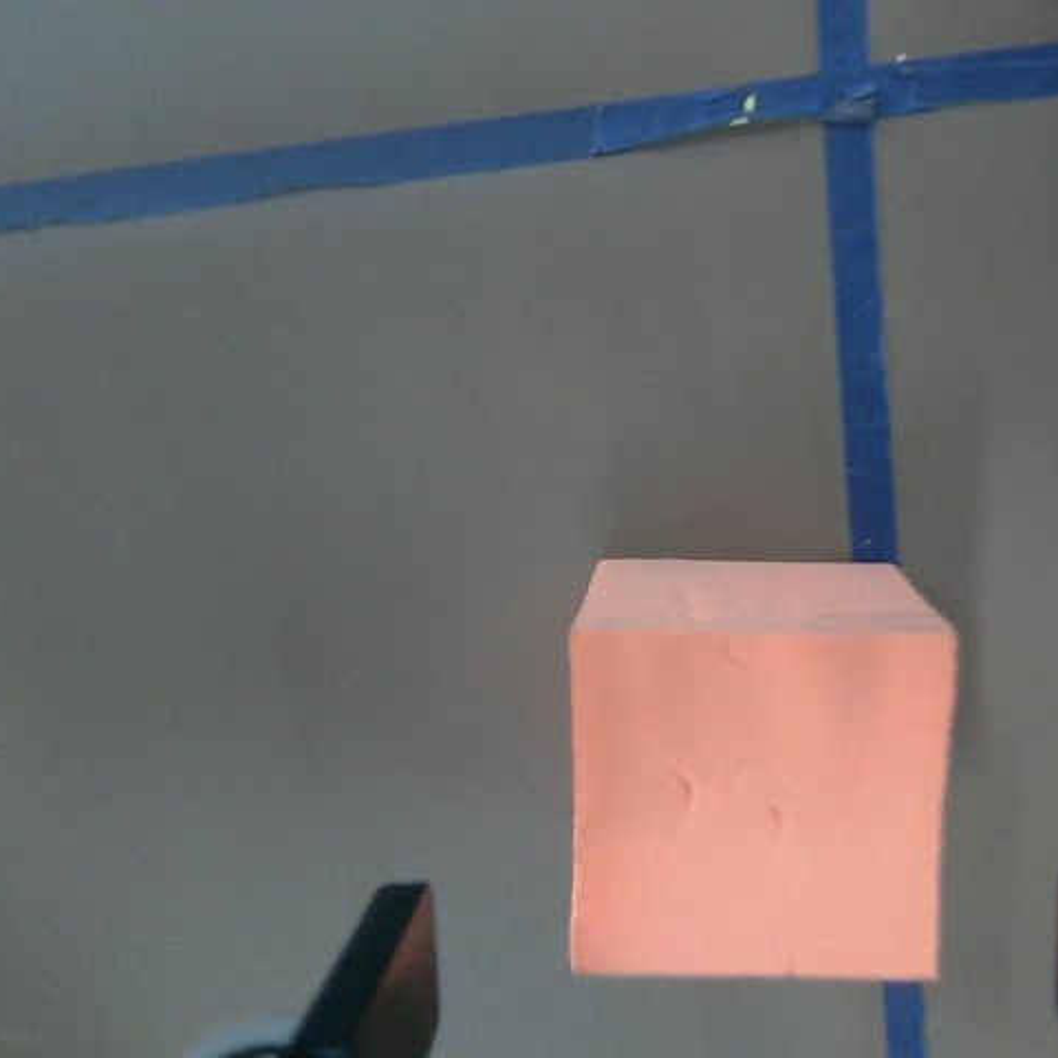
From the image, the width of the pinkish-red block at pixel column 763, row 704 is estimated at 0.06 m.
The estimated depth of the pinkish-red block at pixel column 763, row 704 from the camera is 0.16 m.
